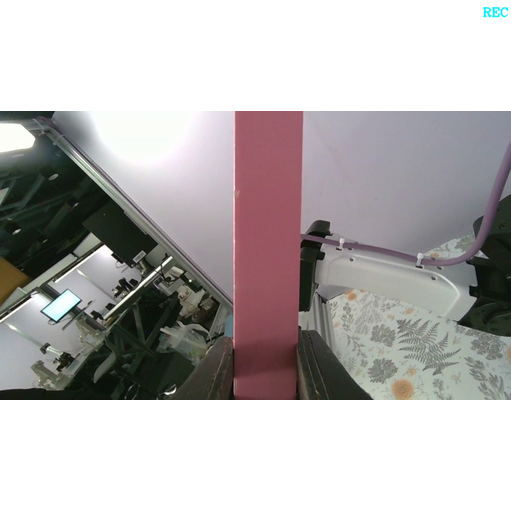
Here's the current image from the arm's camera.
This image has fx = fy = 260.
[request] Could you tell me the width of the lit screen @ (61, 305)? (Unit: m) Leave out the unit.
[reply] 0.21
